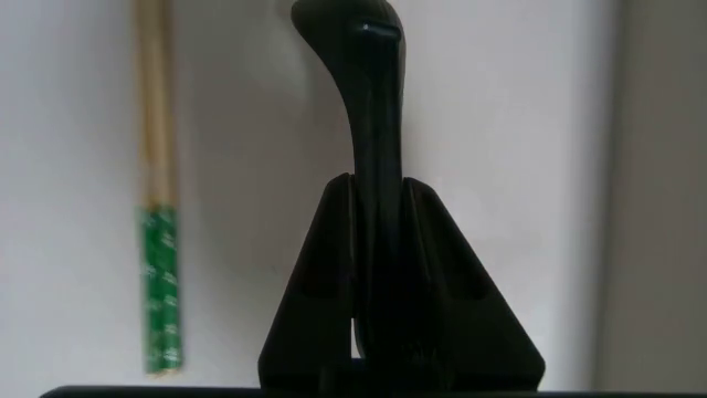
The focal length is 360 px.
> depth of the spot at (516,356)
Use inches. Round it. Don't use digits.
Three inches.
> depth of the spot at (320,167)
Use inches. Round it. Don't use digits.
Seven inches.
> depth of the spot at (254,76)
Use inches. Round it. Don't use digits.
Six inches.
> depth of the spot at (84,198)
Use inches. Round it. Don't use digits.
Six inches.
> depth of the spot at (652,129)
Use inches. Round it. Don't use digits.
Seven inches.
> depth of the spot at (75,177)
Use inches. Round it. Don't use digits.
Six inches.
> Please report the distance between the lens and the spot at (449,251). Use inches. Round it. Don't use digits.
Four inches.
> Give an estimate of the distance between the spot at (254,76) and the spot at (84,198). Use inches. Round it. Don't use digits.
Three inches.
